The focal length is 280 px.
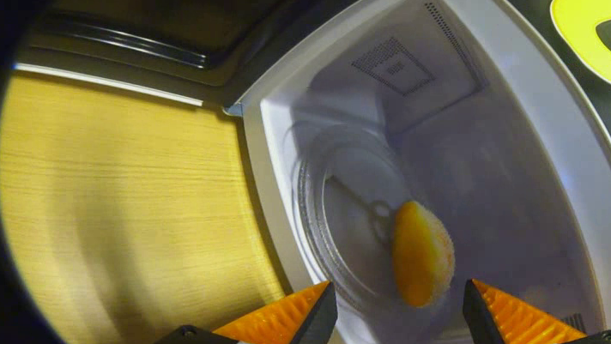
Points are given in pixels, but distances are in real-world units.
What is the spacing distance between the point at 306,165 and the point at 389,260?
0.127 metres

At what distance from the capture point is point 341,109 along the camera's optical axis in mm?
285

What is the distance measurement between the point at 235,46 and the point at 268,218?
152mm

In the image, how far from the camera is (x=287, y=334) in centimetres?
9.9

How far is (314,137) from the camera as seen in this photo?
0.259m

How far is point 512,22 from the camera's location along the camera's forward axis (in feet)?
0.274

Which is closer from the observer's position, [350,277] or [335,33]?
[335,33]

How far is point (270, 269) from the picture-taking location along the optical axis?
225 millimetres

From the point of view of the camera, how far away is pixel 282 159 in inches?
8.92

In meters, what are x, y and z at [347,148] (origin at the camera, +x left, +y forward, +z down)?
(-0.043, 0.280, -0.027)

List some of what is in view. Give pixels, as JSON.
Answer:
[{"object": "glass turntable", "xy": [347, 220]}, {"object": "breaded food", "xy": [421, 264]}, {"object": "microwave", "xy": [454, 142]}]

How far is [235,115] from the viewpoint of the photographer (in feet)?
0.823

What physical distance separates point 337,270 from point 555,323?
162mm

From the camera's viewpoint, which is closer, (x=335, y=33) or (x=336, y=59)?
(x=335, y=33)

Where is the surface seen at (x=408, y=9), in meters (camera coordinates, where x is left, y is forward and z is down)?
(-0.056, 0.143, -0.124)

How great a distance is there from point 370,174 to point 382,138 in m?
0.075

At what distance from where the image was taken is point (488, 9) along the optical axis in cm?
9.2

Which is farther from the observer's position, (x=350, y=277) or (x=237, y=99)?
(x=237, y=99)
